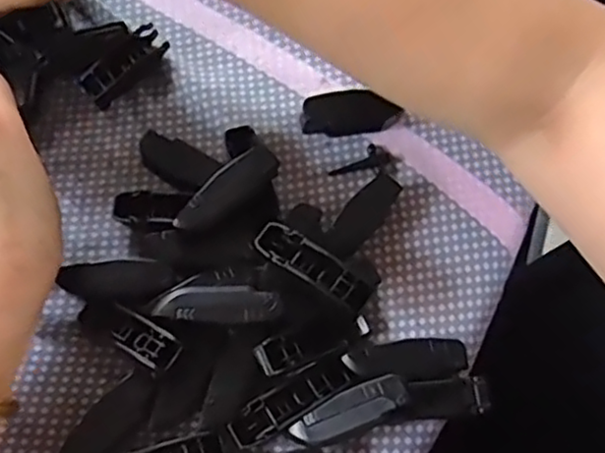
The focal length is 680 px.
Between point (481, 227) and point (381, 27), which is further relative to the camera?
point (481, 227)

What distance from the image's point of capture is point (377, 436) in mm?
305

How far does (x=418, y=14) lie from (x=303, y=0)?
0.161 ft

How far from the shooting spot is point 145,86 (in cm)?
35.6

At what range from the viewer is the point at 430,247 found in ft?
1.115

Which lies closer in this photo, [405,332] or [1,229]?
[1,229]

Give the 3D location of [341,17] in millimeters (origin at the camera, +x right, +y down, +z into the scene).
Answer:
(16, -88, 293)

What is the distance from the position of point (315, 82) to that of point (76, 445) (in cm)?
21.5

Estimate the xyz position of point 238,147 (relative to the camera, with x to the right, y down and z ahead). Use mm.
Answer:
(-32, -39, 336)

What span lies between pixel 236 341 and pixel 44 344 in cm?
9.0

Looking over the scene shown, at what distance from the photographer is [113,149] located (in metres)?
0.345

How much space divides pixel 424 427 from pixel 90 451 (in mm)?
147

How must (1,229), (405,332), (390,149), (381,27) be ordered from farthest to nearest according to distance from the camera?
(390,149) > (405,332) > (381,27) > (1,229)

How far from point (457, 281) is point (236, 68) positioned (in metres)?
0.160

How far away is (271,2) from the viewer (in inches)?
11.72

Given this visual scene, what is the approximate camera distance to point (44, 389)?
11.72 inches

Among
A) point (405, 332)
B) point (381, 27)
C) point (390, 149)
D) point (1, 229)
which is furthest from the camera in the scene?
point (390, 149)

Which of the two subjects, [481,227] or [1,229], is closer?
[1,229]

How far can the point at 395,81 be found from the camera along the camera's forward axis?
0.998 feet

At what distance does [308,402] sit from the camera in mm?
297

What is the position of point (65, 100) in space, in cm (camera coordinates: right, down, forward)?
(-12.4, -6.6, 35.2)

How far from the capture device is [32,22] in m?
0.361

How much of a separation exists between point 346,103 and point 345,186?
4.1 centimetres
